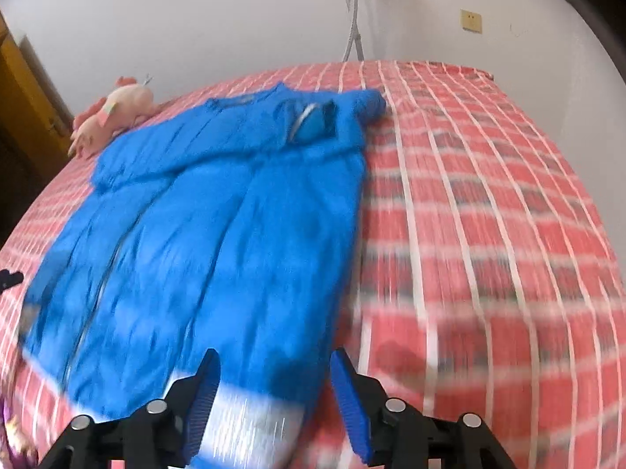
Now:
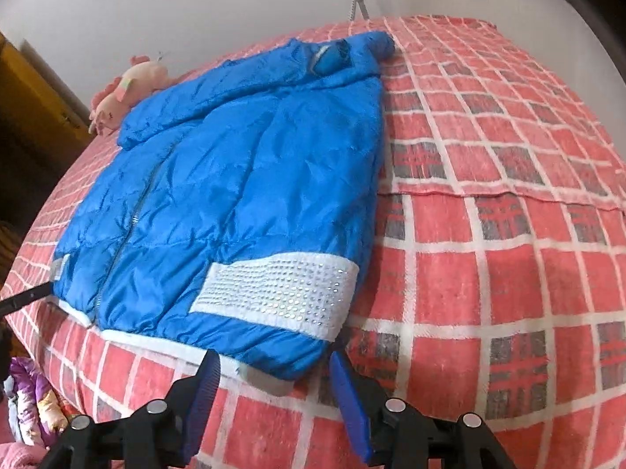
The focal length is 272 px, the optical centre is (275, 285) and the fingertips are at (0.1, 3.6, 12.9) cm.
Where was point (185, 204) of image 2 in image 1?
[147, 299]
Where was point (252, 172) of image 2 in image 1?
[213, 279]
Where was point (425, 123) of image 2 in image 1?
[404, 222]
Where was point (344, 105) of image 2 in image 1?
[319, 197]
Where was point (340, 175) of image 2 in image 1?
[298, 315]
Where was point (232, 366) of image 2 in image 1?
out of view
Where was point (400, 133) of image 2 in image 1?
[374, 233]
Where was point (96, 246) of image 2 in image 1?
[62, 315]
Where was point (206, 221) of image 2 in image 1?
[166, 329]
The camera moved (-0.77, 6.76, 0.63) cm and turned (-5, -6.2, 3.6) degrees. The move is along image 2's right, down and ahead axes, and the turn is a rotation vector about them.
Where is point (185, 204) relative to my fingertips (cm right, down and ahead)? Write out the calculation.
Match in image 1: (147, 299)
Lens distortion: too large to triangulate
Depth by eye: about 21.5 cm
Right of the camera: about -7.6 cm
Down from the camera: about -6.9 cm
From the fingertips = (right, down, depth) - fingertips = (-7.6, -6.9, 21.5) - (0.1, 3.6, 12.9) = (-7.7, -10.5, 8.6) cm
Would closing now pinch that exact spot? no
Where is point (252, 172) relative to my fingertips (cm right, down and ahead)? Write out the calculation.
Match in image 1: (213, 279)
Lens distortion: too large to triangulate
Depth by eye: about 20.1 cm
Right of the camera: about -1.8 cm
Down from the camera: about -8.9 cm
From the fingertips = (right, down, depth) - fingertips = (-1.8, -8.9, 20.1) - (0.1, 3.6, 12.9) = (-1.9, -12.5, 7.2) cm
Would closing now pinch that exact spot? no
